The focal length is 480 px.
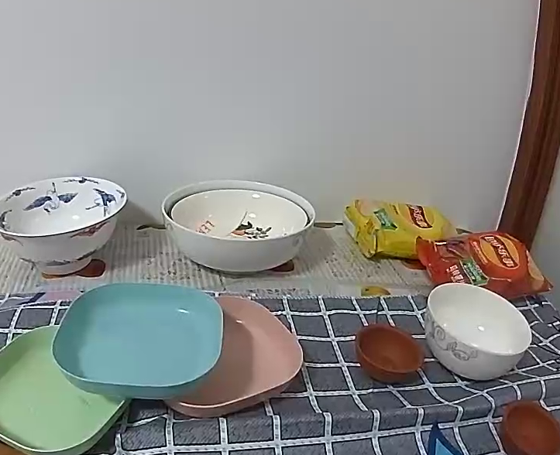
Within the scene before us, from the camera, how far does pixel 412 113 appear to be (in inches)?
29.23

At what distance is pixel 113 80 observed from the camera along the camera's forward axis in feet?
2.015

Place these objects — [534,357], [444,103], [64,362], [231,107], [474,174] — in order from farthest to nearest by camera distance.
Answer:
[474,174], [444,103], [231,107], [534,357], [64,362]

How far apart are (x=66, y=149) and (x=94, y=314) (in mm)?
316

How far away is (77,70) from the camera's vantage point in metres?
0.593

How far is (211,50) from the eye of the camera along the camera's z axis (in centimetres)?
63.3

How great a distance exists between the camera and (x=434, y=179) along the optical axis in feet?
2.633

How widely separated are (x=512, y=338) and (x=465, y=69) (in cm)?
46.4

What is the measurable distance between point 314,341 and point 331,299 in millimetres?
76

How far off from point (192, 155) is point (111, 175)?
0.398 ft

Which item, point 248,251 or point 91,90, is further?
point 91,90

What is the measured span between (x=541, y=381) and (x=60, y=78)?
27.60 inches

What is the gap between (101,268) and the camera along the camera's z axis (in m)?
0.577

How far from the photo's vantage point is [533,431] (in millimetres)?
382

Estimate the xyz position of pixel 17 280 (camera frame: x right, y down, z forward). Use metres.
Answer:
(-0.329, 0.056, 0.535)

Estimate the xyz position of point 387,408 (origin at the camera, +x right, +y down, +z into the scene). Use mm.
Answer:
(101, 158, 401)

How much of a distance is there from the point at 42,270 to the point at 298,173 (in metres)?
0.400

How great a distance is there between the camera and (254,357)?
17.52 inches

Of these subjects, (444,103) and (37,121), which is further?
(444,103)

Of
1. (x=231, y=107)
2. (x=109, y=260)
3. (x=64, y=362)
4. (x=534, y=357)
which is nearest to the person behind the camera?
(x=64, y=362)

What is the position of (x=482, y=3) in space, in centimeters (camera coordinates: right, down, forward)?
(34.3, -38.9, 68.6)

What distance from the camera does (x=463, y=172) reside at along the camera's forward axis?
0.808 meters

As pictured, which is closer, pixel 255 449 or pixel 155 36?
pixel 255 449
